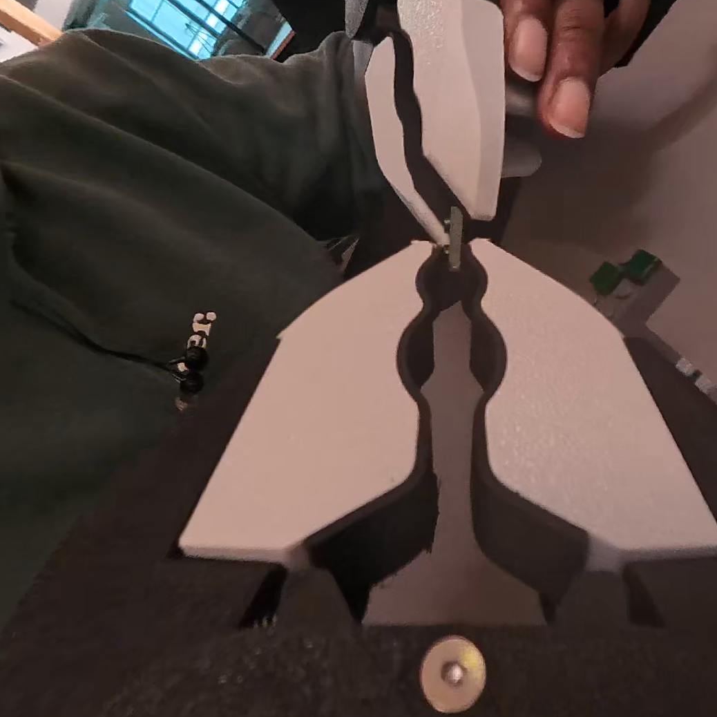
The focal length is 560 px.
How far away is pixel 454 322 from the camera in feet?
1.098

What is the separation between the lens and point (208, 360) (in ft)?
1.111

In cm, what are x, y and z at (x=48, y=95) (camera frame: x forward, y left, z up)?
(34.3, 17.7, 15.7)

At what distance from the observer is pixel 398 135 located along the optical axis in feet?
0.538

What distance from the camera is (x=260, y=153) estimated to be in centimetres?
39.4

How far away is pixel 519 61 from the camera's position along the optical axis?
0.135 m

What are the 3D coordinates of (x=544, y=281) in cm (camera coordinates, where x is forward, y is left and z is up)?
(10.5, -3.7, 1.6)

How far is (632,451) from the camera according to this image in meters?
0.072

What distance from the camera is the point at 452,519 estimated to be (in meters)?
0.267

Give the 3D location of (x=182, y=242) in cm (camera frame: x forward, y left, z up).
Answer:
(35.1, 10.1, 7.3)

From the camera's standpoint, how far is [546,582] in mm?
73

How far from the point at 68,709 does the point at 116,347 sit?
0.294 metres

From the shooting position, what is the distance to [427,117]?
5.41 inches

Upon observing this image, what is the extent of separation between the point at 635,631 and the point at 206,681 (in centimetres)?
3.9

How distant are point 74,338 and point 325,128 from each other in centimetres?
20.8
